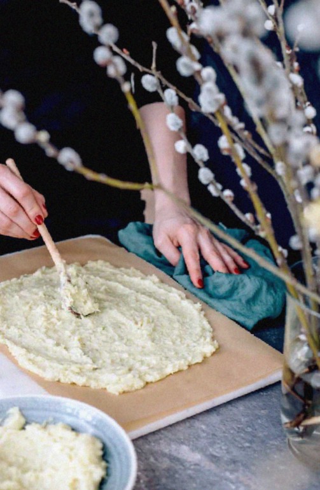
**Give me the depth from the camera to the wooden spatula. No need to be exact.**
Approximately 1.3 m.

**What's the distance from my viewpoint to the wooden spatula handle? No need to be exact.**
Approximately 1.3 m.

